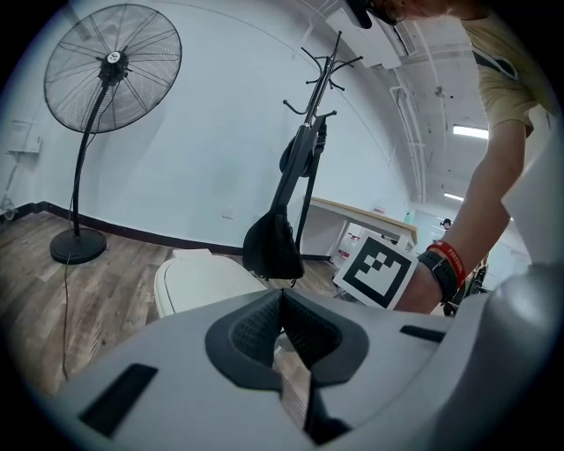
real distance the point at (231, 219) to the point at (345, 194): 1.5 m
camera depth of the point at (397, 202): 3.2 m
distance from camera to the point at (345, 194): 1.8 m
the point at (299, 226)/the point at (397, 187) farther from lens: The point at (397, 187)
farther from lens, the point at (362, 218) or the point at (333, 153): The point at (333, 153)
